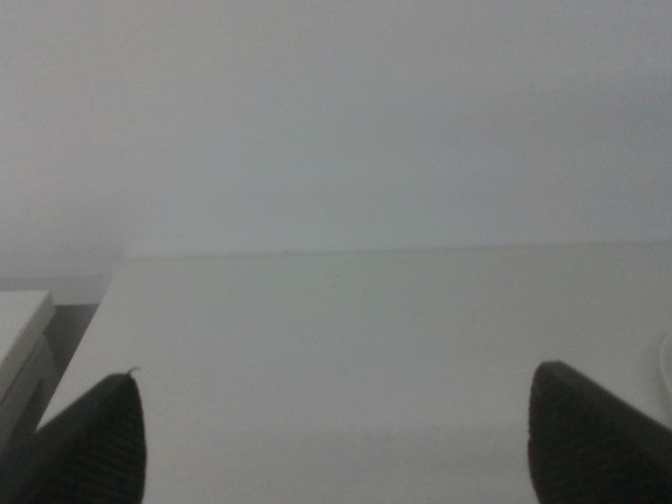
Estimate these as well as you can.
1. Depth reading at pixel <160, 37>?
0.564 m.
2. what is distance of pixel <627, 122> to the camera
0.610 m.
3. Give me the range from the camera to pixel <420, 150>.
0.621 m.
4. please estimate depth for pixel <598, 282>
0.596 m.
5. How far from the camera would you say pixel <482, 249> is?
0.657 m.
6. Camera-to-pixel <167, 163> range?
0.623 m.
